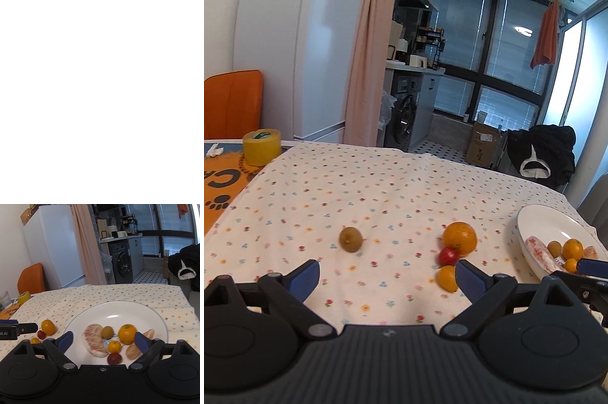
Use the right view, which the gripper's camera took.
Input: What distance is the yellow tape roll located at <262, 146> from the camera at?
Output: Around 14.1 inches
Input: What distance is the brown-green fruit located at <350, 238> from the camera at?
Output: Around 9.7 inches
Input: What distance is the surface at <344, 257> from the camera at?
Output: Around 9.7 inches
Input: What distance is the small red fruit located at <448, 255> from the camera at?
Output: Around 10.0 inches
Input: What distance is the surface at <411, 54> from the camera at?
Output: Around 91.5 inches
